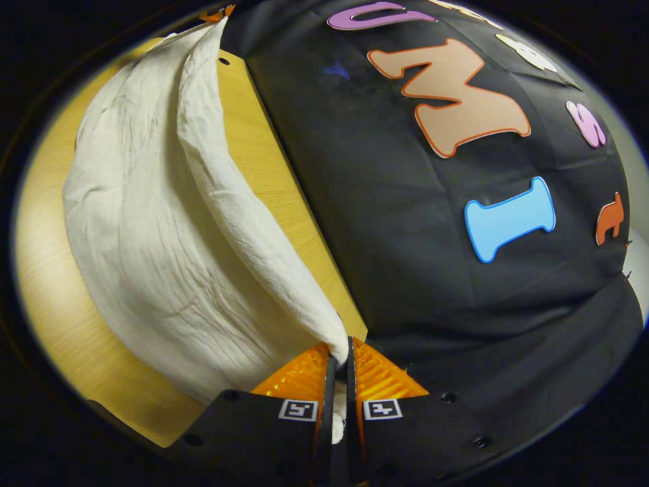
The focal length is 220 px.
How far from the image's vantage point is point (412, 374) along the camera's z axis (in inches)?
22.30

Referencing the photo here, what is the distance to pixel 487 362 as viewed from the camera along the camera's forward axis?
45.7 cm

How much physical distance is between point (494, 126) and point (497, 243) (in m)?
0.355

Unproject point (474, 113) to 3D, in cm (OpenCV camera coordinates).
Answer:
(36.3, -37.7, 35.2)

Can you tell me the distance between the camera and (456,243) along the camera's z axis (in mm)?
477

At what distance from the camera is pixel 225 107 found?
0.383 m

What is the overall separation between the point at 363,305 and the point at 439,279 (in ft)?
0.800

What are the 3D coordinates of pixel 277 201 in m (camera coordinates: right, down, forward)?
(-0.104, -0.104, 0.463)

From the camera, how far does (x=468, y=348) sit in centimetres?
53.1

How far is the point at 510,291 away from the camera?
0.449 meters

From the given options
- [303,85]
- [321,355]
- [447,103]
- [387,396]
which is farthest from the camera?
[303,85]

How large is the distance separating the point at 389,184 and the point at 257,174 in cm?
31.9

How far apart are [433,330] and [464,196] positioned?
45.4 centimetres

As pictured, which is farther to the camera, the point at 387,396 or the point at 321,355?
the point at 321,355

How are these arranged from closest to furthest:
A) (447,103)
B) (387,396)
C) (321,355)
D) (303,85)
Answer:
(387,396), (321,355), (447,103), (303,85)

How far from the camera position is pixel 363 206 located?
0.543 metres

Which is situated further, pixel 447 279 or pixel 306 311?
pixel 447 279

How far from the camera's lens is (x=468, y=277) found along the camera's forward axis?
1.582ft

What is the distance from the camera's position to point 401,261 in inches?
21.10

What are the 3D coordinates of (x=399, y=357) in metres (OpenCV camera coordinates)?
(0.249, 0.438, 0.611)

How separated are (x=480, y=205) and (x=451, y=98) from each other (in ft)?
1.075

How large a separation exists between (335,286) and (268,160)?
1.324 ft
